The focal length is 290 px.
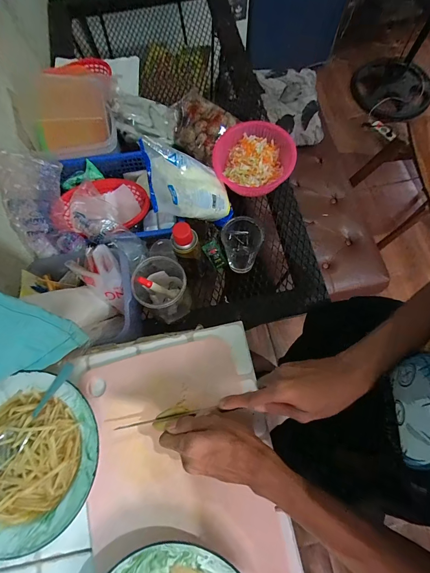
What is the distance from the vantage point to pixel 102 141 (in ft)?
2.142

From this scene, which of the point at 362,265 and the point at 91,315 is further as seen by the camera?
the point at 362,265

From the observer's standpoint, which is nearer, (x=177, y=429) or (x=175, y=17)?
(x=177, y=429)

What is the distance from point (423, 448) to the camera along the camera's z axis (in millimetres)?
266

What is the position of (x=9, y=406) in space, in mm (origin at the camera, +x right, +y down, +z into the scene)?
(-298, 175, 413)

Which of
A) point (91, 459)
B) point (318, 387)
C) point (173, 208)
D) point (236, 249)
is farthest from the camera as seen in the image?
point (236, 249)

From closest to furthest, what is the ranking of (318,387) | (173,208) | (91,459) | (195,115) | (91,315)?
(318,387), (91,459), (91,315), (173,208), (195,115)

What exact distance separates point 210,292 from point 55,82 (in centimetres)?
57.0

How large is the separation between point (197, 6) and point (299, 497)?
1.300 m

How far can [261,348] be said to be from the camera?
1.344 metres

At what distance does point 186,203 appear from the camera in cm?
58.5

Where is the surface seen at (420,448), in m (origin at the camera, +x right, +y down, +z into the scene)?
(0.194, 0.153, 0.269)

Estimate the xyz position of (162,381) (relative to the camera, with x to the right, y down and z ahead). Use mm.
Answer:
(-78, 141, 422)

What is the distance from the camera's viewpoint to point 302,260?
0.673 m

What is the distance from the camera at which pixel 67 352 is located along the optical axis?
0.400m

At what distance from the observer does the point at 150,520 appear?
0.370 metres

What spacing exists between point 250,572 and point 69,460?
0.882ft

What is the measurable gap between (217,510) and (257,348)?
0.988 meters

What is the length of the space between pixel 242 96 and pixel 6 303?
2.609ft

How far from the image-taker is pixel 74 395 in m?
0.402

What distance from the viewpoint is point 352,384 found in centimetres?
33.1

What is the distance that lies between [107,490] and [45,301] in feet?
0.940

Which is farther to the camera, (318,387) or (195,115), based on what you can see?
(195,115)
